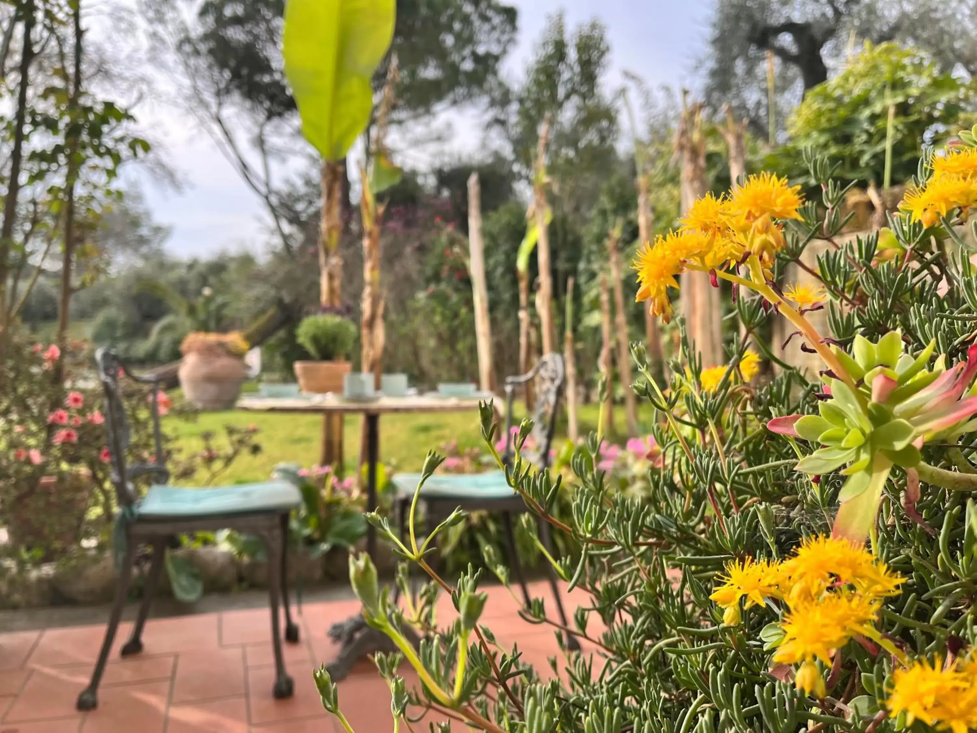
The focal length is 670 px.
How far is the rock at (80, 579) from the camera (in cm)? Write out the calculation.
Endpoints: (52, 579), (116, 579)
Physical size: about 23.1 cm
Size in the image = 116 - 52 = 64 px
Depth = focal length * physical size / size in the image = 670 * 23.1 / 64 = 241.8 cm
